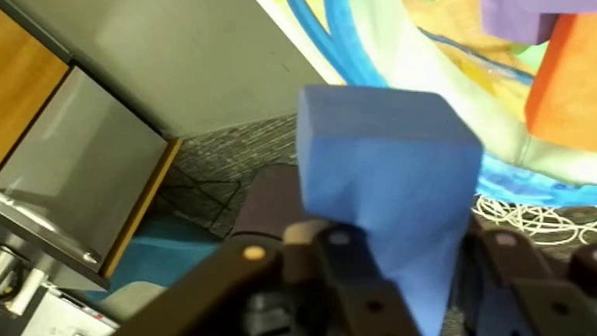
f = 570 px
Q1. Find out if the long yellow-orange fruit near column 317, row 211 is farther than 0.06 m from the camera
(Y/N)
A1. I can't answer that: there isn't a long yellow-orange fruit in the photo.

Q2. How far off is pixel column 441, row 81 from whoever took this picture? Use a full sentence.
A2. From the viewpoint of this photo, pixel column 441, row 81 is 0.29 m away.

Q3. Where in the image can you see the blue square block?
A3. column 389, row 159

